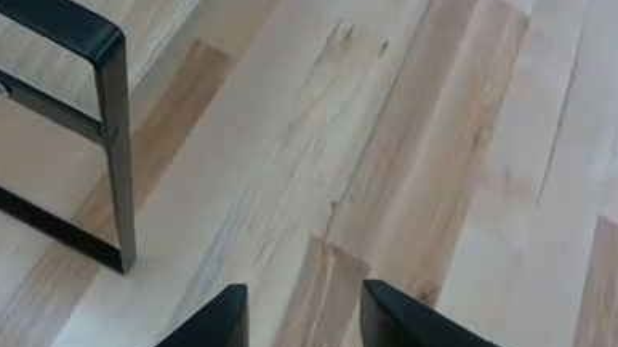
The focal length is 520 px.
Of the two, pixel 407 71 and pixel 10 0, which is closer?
pixel 10 0

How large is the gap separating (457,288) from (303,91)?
0.16 metres

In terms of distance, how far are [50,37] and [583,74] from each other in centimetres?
42.8

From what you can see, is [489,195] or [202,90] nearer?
[202,90]

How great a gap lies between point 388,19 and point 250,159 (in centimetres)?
16.5

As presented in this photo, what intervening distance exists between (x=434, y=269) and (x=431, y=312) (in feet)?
0.79

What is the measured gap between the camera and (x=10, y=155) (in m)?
0.27

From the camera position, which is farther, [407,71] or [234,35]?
[407,71]

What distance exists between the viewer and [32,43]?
14.0 cm

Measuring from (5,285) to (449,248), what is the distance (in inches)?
9.98

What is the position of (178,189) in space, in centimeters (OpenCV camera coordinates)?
(-7.5, 0.9, 29.3)

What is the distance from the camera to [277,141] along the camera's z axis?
32.7cm

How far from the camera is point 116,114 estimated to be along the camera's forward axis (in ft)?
0.44

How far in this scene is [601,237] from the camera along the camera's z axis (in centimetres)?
36.9

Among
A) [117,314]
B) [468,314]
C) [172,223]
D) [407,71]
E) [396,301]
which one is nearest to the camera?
[396,301]

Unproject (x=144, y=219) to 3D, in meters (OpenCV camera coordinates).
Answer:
(-0.091, 0.026, 0.279)

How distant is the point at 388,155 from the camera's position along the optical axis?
1.138ft

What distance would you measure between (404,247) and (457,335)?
243mm

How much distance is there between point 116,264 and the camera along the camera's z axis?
0.26m

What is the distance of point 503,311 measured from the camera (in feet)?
1.05

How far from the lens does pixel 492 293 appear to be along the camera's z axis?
0.32 m

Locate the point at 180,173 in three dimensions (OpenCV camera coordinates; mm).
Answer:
(-75, 0, 298)

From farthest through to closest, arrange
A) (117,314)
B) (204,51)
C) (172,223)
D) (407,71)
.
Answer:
(407,71)
(204,51)
(172,223)
(117,314)
